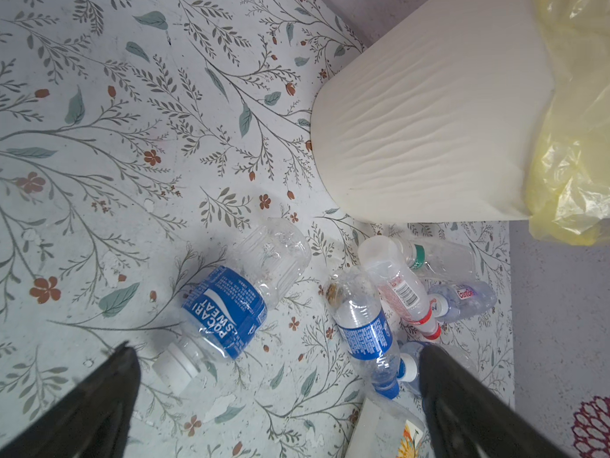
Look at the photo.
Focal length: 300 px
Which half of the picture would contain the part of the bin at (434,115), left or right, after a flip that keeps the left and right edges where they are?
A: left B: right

B

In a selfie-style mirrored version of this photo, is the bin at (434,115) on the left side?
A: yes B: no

A

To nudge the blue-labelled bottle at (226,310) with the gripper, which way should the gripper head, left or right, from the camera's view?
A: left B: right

A

